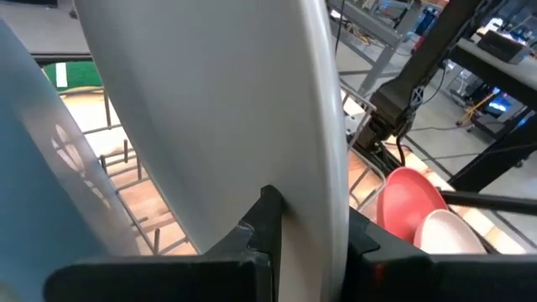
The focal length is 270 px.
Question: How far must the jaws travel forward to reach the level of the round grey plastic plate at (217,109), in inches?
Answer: about 0.9 inches

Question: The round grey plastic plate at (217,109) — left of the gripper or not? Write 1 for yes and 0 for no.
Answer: 1

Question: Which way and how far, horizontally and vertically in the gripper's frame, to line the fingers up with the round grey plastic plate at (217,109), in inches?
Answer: 1.3 inches left, then 1.3 inches up

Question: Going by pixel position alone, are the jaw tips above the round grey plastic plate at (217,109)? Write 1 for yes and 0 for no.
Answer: 0

